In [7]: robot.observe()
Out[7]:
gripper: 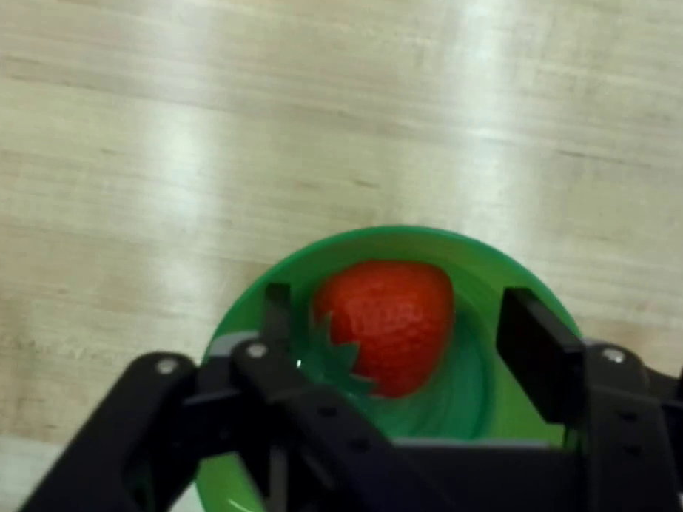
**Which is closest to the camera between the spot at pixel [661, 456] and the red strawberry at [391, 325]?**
The spot at pixel [661, 456]

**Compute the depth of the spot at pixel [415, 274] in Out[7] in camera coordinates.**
17.5 cm

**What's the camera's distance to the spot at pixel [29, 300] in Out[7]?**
19.4 cm

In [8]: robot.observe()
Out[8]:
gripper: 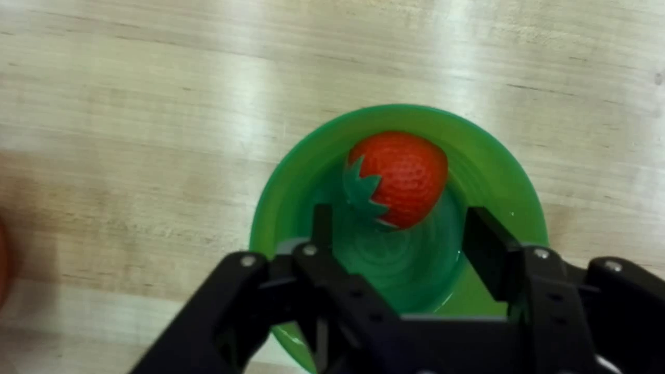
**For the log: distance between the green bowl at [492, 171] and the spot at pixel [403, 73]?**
6.9 cm

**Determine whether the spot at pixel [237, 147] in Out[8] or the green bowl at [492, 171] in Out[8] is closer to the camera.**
The green bowl at [492, 171] in Out[8]

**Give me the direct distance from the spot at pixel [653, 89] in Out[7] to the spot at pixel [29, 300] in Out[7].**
24.3 cm

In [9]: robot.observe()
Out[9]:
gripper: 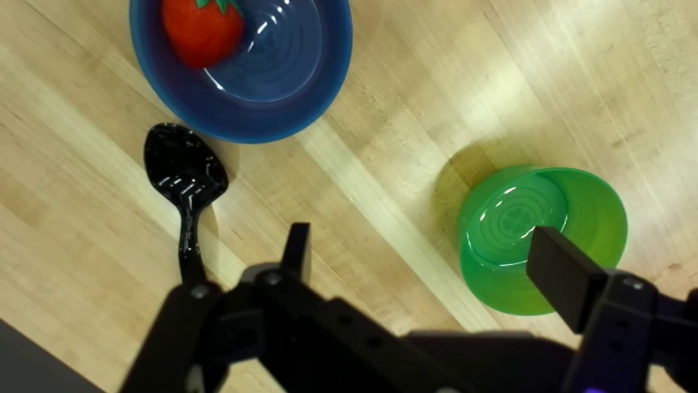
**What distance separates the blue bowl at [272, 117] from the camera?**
25.7 cm

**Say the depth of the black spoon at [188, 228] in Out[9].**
30.3 cm

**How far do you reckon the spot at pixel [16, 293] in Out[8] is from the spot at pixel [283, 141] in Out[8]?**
16.2 cm

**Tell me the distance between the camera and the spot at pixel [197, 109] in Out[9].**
24.3 cm

